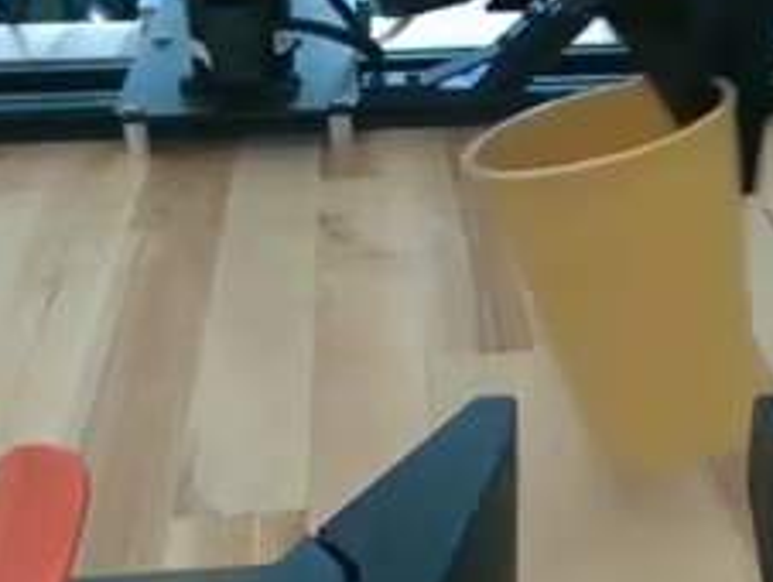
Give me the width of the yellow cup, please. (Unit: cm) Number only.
6.4
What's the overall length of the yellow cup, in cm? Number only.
12.0
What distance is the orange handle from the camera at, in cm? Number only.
21.0
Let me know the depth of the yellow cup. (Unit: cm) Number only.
29.8
